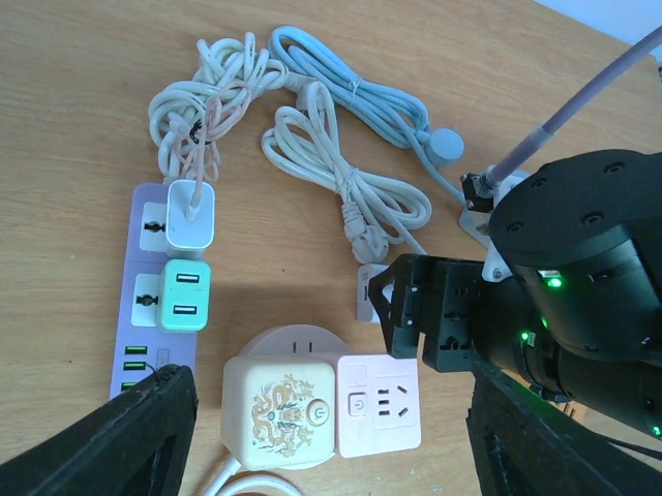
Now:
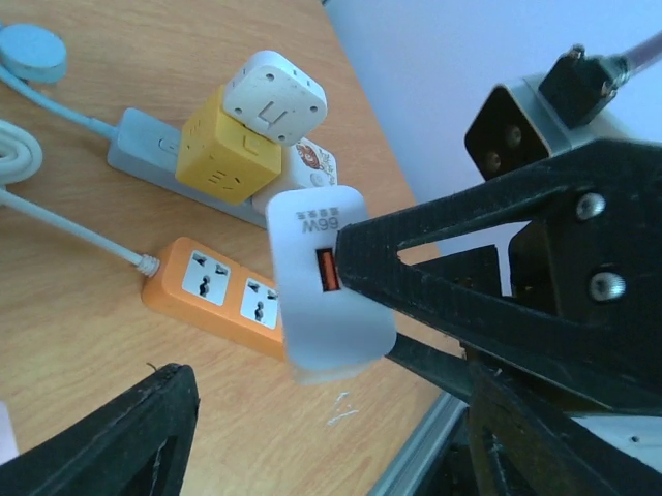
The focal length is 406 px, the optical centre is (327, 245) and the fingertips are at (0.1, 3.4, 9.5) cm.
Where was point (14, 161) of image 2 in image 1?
[418, 217]
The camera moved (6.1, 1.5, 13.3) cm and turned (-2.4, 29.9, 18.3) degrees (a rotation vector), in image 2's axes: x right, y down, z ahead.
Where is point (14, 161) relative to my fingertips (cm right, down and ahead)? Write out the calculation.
Same point in image 1: (418, 217)
Lens distortion: small
Corrected for the turn = (418, 217) rotated by (2.4, -29.9, -18.3) degrees = (187, 206)
Disparity in x = 187 - 14 = 173 px
Pixels from centre = 187 - 327 = -140 px
Depth = (focal length * move right - pixels from centre * move ahead) / disparity = (406 * 6.1 - (-140) * 13.3) / 173 = (2476.6 - (-1862)) / 173 = 4338.6 / 173 = 25.1 cm
Right of the camera ≈ -19.6 cm
Down from the camera ≈ -5.2 cm
Offset = (right, down, depth) - fingertips = (-19.6, -5.2, 25.1) - (0.1, 3.4, 9.5) = (-19.7, -8.6, 15.6) cm
Between the fingers? no
